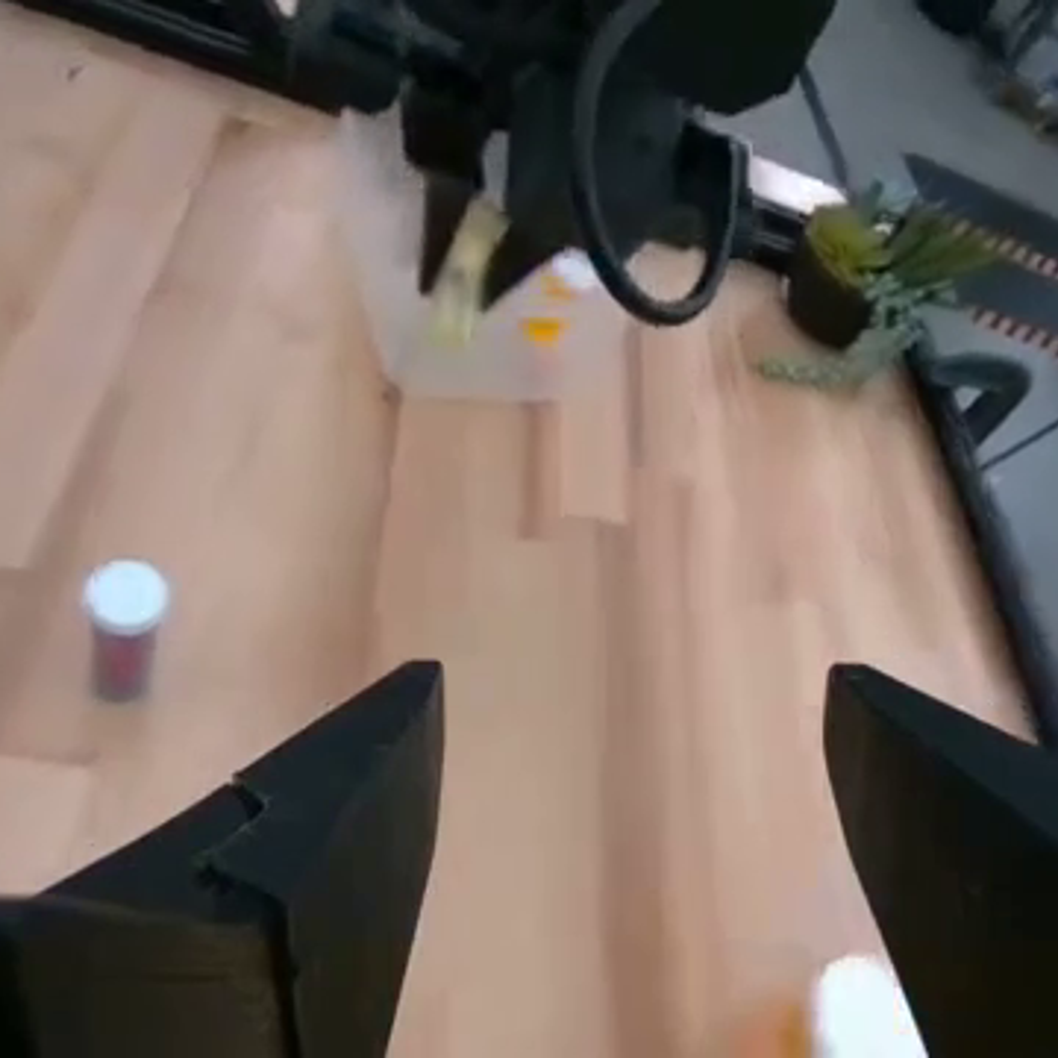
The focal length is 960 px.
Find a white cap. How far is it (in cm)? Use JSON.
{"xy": [130, 592], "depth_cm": 32.6}
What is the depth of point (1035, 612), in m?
0.595
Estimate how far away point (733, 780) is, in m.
0.450
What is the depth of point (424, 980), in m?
0.346
